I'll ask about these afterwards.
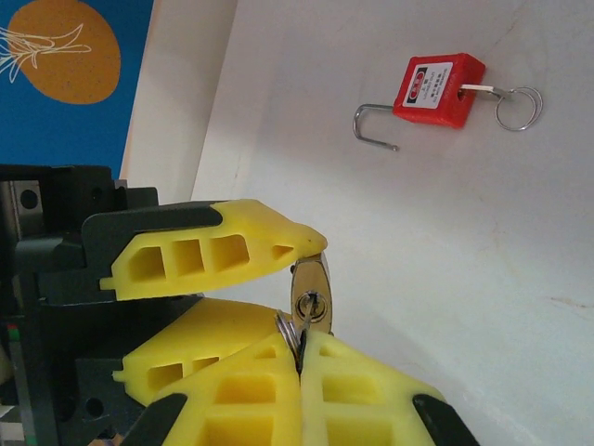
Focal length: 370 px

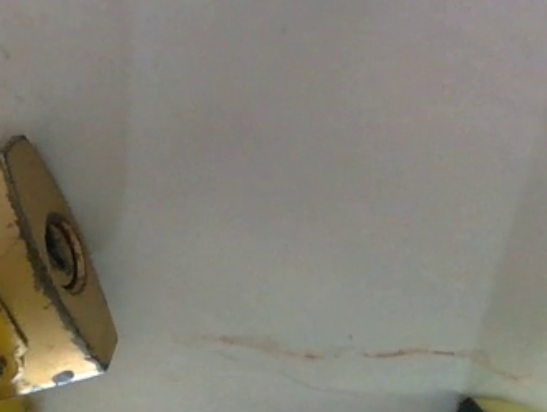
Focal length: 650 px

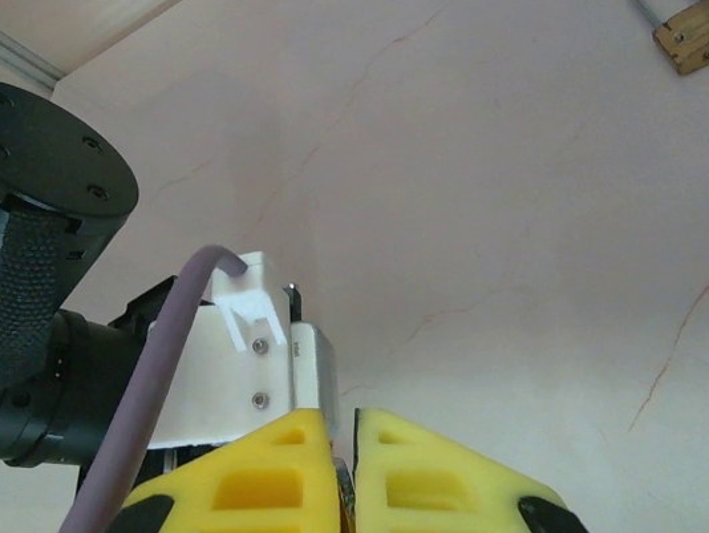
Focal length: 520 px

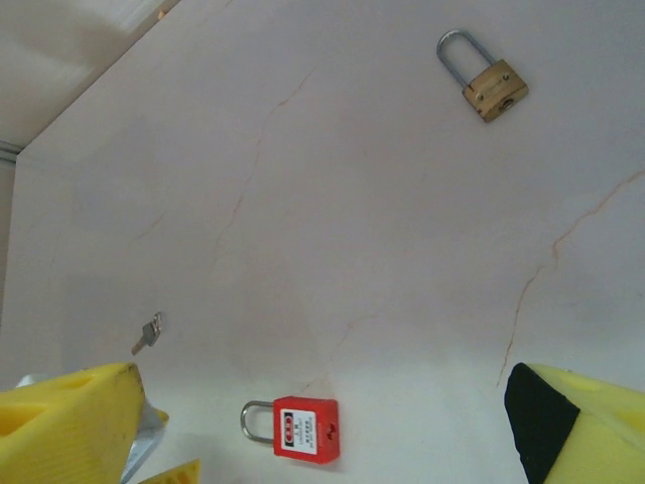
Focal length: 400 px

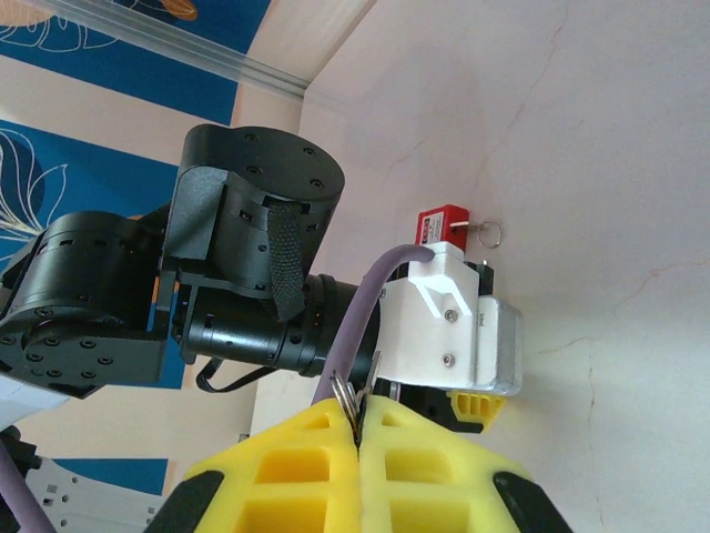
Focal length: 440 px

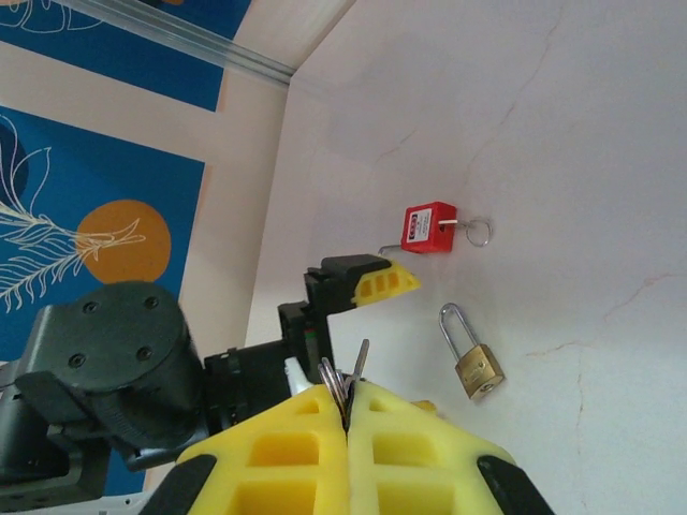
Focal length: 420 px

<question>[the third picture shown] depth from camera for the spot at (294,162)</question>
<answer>Estimated at 38.2 cm.</answer>
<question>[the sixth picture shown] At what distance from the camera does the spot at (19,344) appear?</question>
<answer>It's 68.7 cm away.</answer>
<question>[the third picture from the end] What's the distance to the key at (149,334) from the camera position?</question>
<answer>It's about 42.3 cm away.</answer>
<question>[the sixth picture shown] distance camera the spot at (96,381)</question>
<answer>That's 17.1 cm.</answer>
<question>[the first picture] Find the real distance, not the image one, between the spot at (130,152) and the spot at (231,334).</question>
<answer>My estimate is 64.9 cm.</answer>
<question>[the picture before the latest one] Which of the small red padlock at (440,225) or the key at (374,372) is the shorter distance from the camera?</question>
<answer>It's the key.</answer>
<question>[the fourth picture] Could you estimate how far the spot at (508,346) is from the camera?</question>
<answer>I'd estimate 22.6 cm.</answer>
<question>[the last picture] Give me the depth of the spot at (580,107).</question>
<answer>Maybe 26.5 cm.</answer>
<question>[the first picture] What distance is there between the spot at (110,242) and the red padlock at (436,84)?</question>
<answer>It comes to 19.8 cm.</answer>
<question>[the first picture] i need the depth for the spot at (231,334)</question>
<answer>I'd say 12.0 cm.</answer>
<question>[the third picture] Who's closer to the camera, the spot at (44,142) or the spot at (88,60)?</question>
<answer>The spot at (44,142), by the look of it.</answer>
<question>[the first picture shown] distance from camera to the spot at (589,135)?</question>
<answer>Depth: 16.4 cm.</answer>
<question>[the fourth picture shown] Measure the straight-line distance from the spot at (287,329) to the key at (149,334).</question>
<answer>My estimate is 19.1 cm.</answer>
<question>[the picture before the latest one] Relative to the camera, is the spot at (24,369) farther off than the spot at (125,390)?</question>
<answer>no</answer>
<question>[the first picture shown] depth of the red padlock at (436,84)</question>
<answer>21.6 cm from the camera.</answer>
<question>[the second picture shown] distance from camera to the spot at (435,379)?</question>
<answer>It's about 9.1 cm away.</answer>
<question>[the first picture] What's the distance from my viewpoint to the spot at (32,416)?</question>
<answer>Roughly 10.9 cm.</answer>
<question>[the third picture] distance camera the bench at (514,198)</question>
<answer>Looks like 26.8 cm.</answer>
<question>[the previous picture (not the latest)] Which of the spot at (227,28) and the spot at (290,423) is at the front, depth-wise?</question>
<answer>The spot at (290,423) is closer to the camera.</answer>
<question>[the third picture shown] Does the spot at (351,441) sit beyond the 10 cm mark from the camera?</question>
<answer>no</answer>
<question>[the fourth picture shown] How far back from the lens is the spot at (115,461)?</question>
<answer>8.4 cm or so.</answer>
